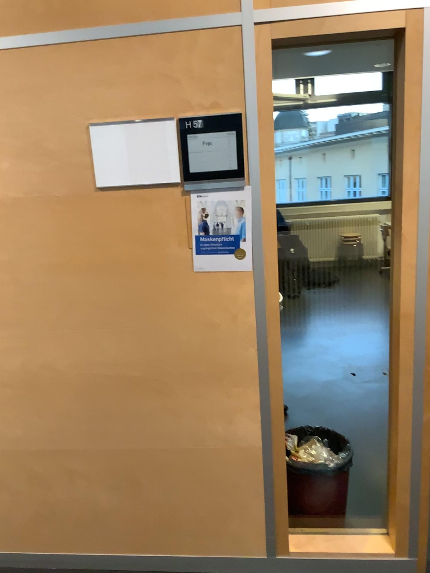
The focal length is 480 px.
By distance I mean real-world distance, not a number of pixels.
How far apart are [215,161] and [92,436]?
1.17 m

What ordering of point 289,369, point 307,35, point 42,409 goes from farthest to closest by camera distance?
point 289,369 > point 42,409 > point 307,35

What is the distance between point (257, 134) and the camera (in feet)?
5.21

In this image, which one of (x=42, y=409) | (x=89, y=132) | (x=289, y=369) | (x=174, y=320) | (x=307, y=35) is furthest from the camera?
(x=289, y=369)

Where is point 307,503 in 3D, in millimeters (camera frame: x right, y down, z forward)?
(407, 980, 2092)

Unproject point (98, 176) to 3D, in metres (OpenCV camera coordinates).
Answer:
(-0.40, -0.36, 1.66)

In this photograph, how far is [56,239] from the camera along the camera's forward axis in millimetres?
1729

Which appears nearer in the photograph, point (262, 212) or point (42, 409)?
point (262, 212)

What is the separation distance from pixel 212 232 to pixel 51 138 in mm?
644

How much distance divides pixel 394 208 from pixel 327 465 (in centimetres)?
116

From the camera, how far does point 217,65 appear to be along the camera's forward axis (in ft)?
5.09

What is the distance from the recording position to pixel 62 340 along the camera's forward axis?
5.94 ft

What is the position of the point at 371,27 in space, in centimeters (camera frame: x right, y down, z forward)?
(49, -79, 149)

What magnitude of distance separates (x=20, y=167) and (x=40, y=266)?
14.0 inches

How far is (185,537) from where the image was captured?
77.2 inches

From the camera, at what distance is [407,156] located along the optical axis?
1.54 metres

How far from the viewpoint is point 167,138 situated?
5.28ft

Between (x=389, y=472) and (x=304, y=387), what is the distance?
68.6 inches

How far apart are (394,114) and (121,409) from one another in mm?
1443

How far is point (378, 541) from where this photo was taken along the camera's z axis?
1.93 metres

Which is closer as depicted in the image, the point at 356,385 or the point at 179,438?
the point at 179,438

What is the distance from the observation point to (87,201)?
168 cm

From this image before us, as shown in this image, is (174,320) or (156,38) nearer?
(156,38)
